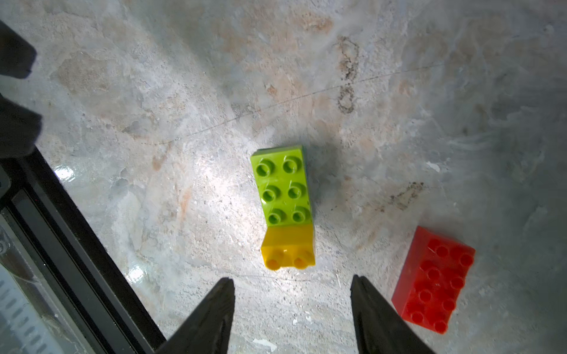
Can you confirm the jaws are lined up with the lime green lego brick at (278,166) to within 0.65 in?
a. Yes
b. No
b. No
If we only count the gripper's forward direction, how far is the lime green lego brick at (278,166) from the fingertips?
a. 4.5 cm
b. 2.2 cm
a. 4.5 cm
